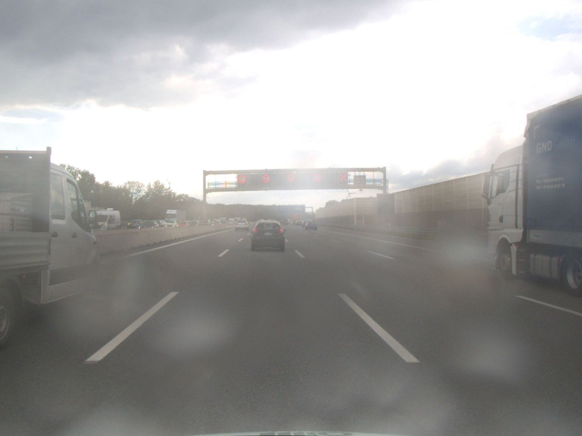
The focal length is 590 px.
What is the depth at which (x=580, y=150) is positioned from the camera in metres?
12.4

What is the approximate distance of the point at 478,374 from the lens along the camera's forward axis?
6.02 metres

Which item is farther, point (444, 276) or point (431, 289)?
point (444, 276)

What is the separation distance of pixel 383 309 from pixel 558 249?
269 inches

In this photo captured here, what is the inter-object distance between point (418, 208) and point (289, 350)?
7161cm

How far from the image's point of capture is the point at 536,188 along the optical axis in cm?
1456

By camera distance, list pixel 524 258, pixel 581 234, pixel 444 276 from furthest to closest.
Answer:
pixel 444 276
pixel 524 258
pixel 581 234

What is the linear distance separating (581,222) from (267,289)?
22.0 feet

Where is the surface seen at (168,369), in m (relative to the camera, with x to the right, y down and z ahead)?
(-1.25, 1.48, 6.00)

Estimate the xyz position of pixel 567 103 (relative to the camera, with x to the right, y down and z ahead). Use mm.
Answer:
(6030, -2385, 12977)

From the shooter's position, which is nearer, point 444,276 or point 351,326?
point 351,326

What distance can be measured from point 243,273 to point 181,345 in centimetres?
965

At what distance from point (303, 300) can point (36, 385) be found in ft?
21.1

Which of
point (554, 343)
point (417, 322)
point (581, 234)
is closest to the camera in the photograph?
point (554, 343)

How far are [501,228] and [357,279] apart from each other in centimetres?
440

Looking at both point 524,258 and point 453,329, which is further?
point 524,258

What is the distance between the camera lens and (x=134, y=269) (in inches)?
702

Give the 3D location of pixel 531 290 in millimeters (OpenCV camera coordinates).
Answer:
(5637, 1612, 13931)

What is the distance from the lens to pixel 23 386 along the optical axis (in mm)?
5354

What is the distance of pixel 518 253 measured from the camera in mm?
15490

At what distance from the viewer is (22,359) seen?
6341 mm

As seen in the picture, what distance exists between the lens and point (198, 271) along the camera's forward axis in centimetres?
1753

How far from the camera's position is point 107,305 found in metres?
10.3
